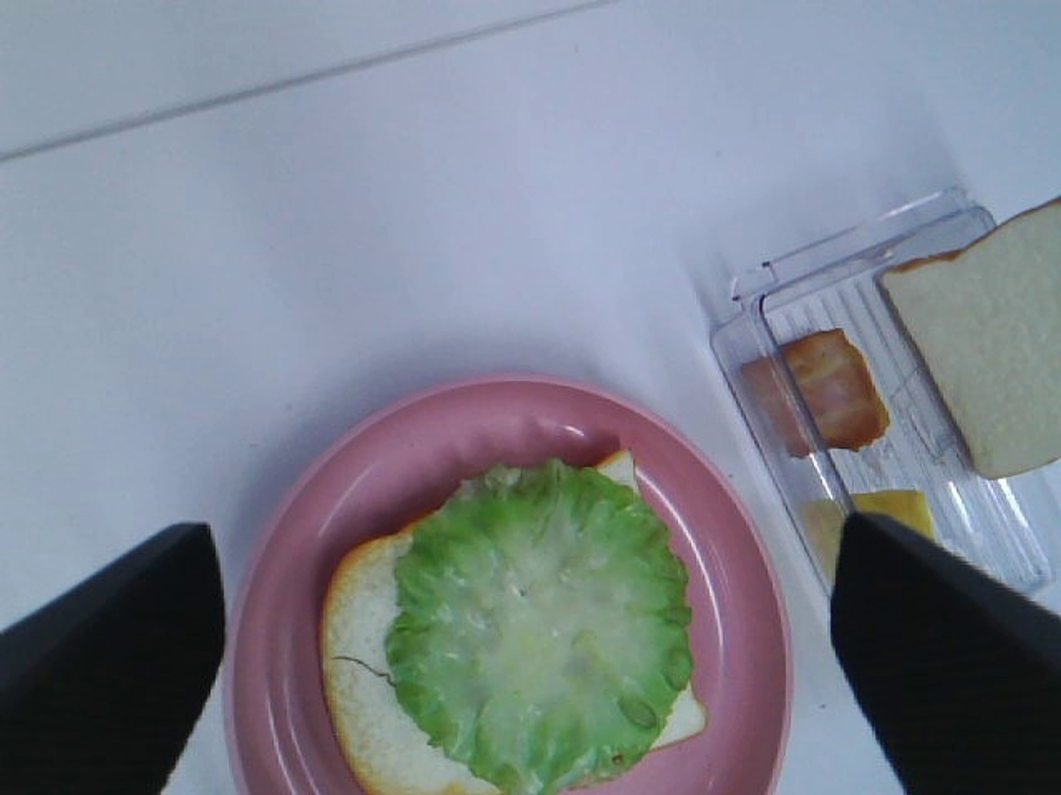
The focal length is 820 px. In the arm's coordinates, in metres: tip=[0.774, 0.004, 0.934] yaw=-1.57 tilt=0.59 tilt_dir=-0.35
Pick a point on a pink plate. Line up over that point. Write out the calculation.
Pink plate: at (403, 459)
Where the gripper would land: (400, 538)
Offset right in the picture: about 0.001 m
Offset up in the picture: about 0.029 m
Picture right, in the arm's axes = (cos(yaw), sin(yaw)) = (cos(-1.57), sin(-1.57)) = (0.001, -1.000)
Picture up, in the arm's axes = (-sin(yaw), cos(yaw)) = (1.000, 0.001)
Move = offset right * picture right + offset up * picture up = 0.001 * (0.001, -1.000) + 0.029 * (1.000, 0.001) = (0.029, -0.001) m
New position = tip + move = (0.774, 0.004) + (0.029, -0.001) = (0.803, 0.003) m
Distance to move = sqrt(0.029^2 + (-0.001)^2) = 0.029 m
Lined up to begin with (within 0.02 m)? 0.029 >= 0.02, so no
